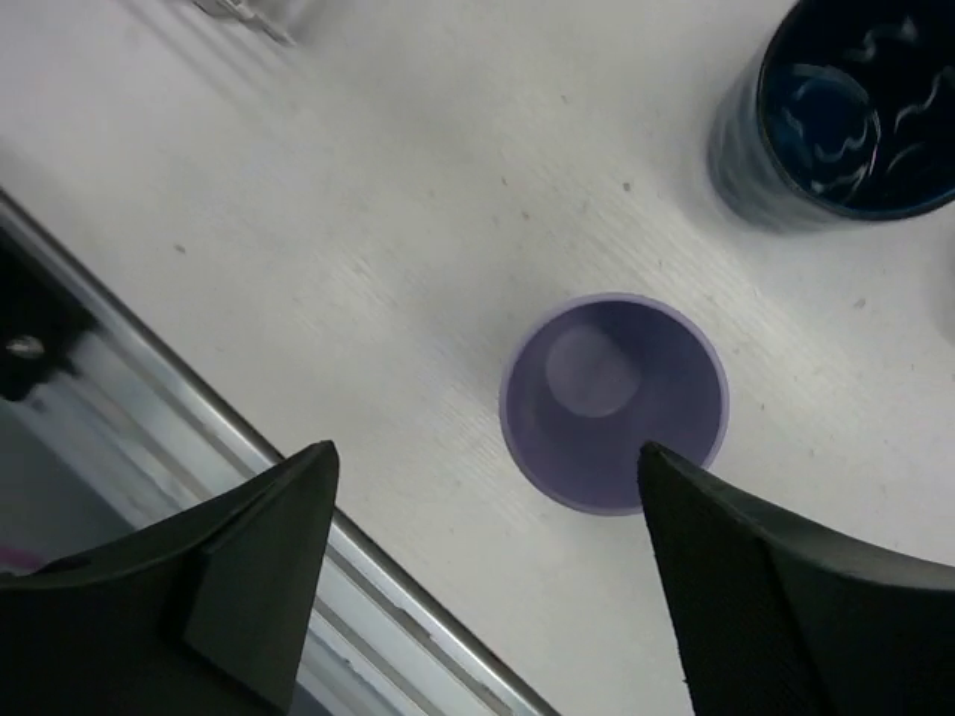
If a push sent the cup at (615, 373) sliding toward the navy mug at (833, 130), which direction would it head from the camera's viewpoint, right or left?
Answer: Right.
If the cup at (615, 373) started tipping sideways toward the navy mug at (833, 130), which side of the cup at (615, 373), left or right as the camera sees it, would need a brace?
Answer: Right.
